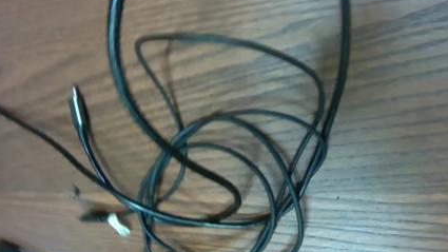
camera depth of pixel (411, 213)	22 centimeters
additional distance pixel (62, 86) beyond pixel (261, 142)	5 centimeters
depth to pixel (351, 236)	24 centimeters
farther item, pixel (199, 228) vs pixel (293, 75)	Pixel (199, 228)
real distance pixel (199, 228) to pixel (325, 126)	14 centimeters
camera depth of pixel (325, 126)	22 centimeters
